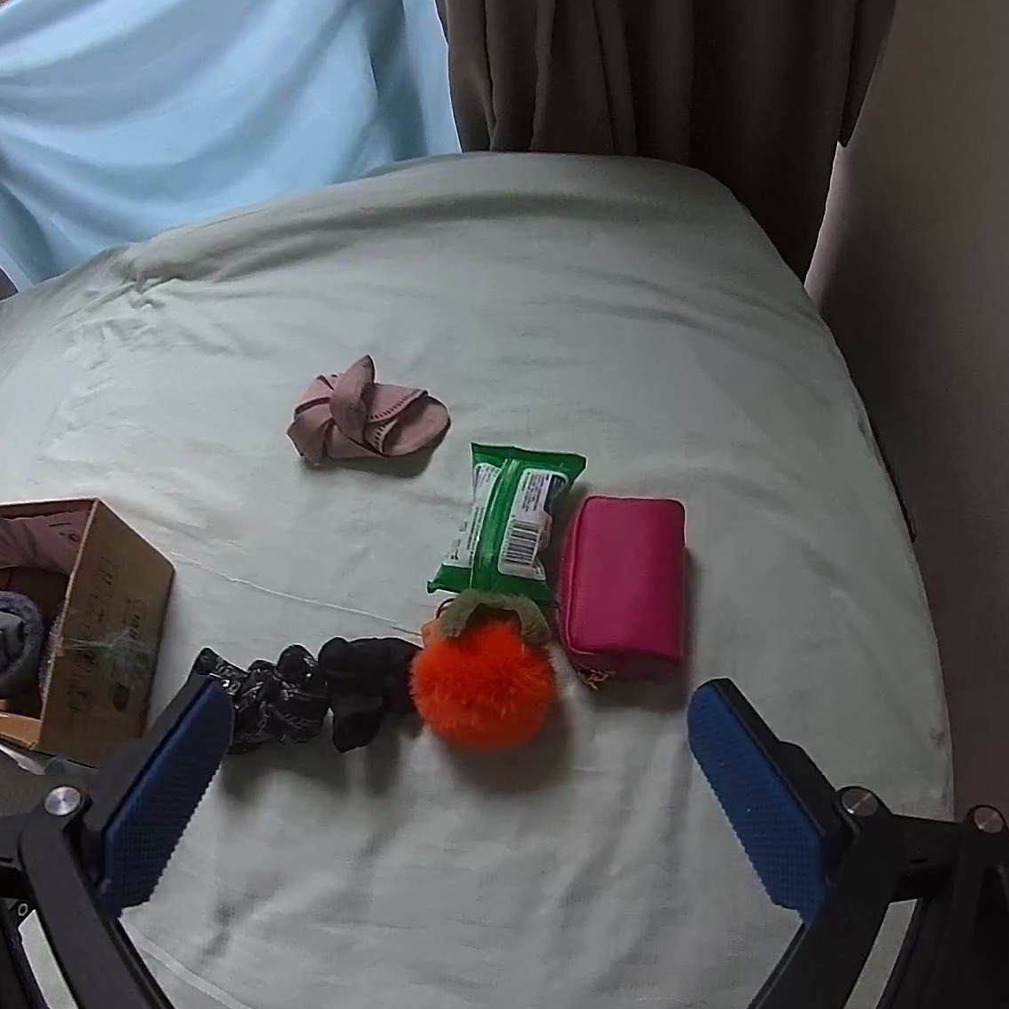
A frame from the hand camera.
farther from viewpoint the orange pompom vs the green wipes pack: the green wipes pack
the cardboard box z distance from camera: 0.282 m
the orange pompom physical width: 0.074 m
